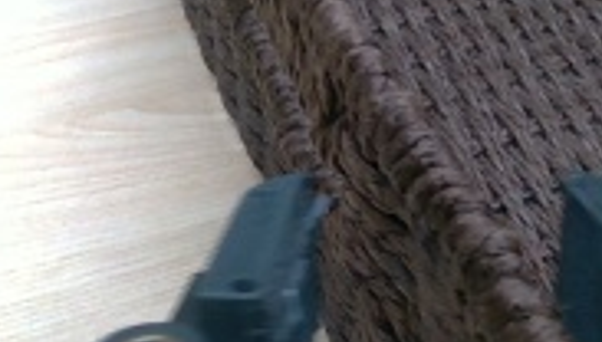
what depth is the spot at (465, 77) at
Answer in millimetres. 266 millimetres.
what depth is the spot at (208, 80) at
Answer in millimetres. 286 millimetres.
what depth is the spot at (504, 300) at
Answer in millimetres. 76 millimetres.
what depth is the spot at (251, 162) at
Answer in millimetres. 255 millimetres.
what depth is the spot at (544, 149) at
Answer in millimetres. 243 millimetres.
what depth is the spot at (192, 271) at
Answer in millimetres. 225 millimetres.
